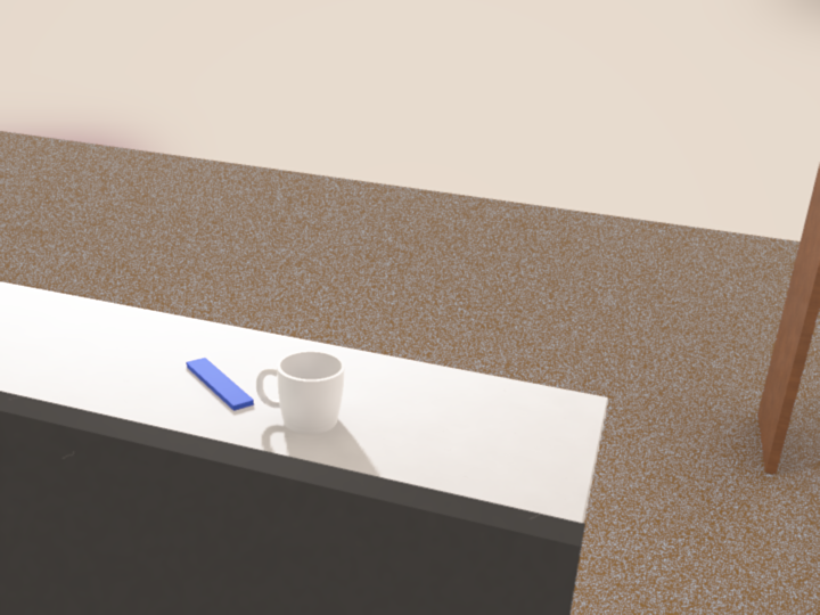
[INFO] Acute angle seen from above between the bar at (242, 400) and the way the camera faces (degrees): 39
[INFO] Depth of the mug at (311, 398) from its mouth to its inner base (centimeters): 7.5
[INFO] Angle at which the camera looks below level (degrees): 23
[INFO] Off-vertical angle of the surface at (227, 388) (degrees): 89
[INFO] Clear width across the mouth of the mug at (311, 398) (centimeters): 7.7
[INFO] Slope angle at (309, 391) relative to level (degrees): 89
